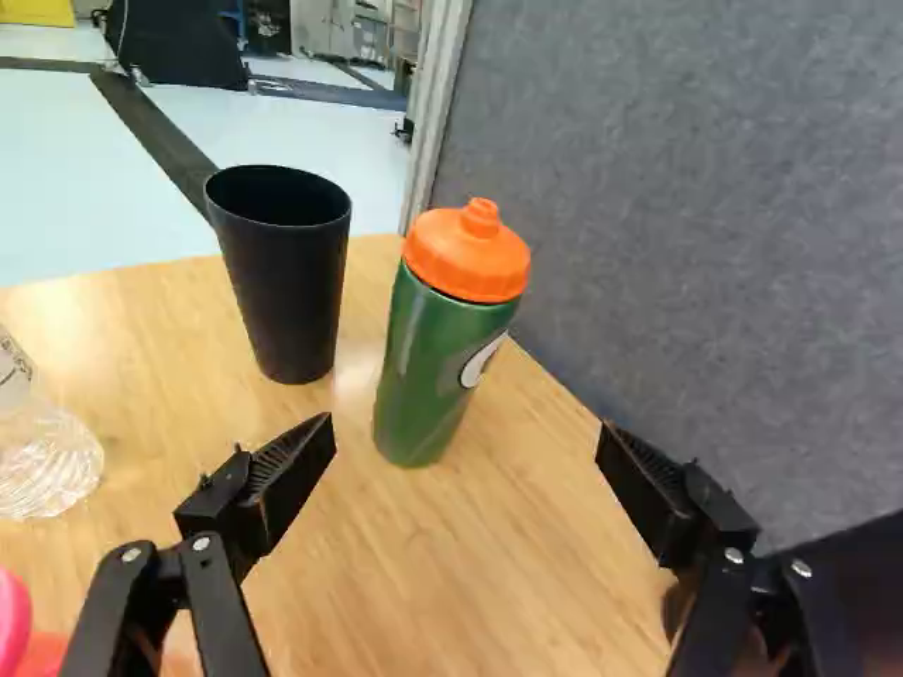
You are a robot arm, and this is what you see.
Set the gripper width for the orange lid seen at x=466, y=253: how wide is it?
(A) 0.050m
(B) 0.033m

(A)

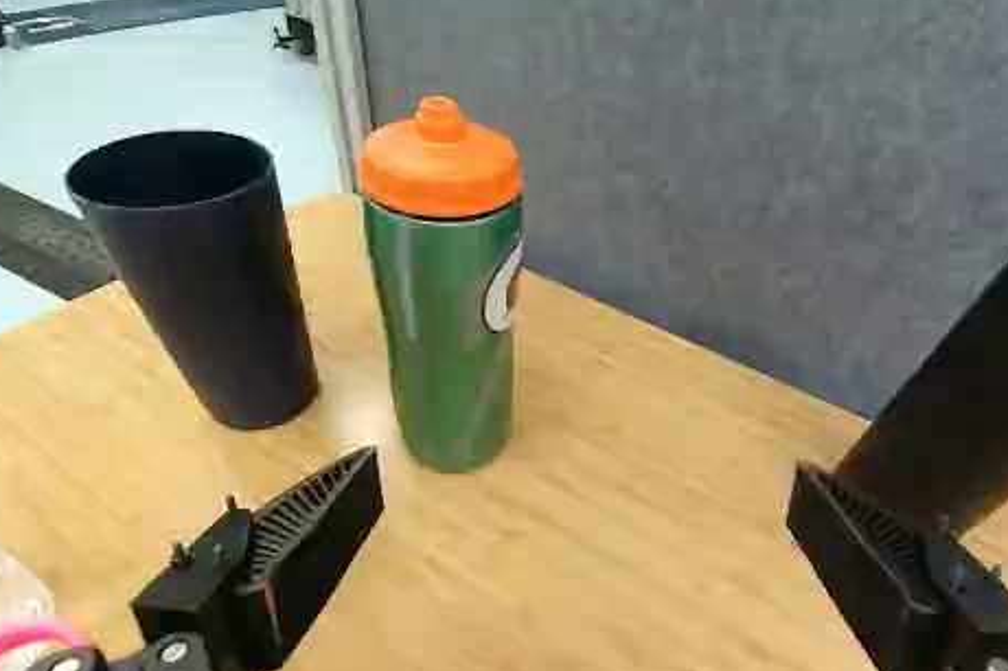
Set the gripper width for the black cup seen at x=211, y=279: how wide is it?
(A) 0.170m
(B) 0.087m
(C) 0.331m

(B)

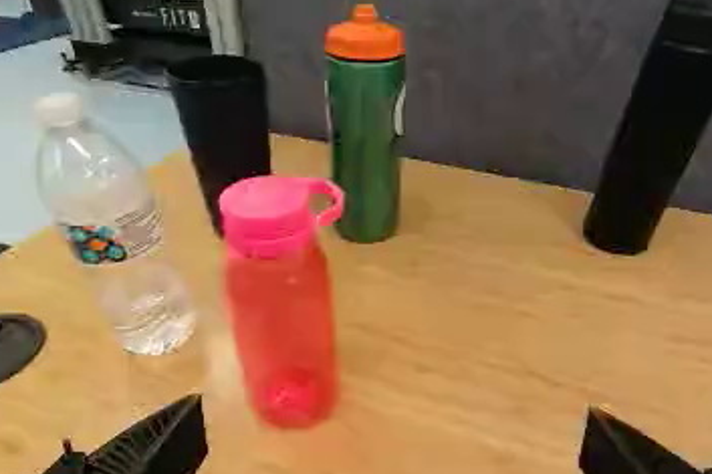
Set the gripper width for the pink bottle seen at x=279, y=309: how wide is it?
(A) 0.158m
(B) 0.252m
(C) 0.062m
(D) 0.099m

(C)

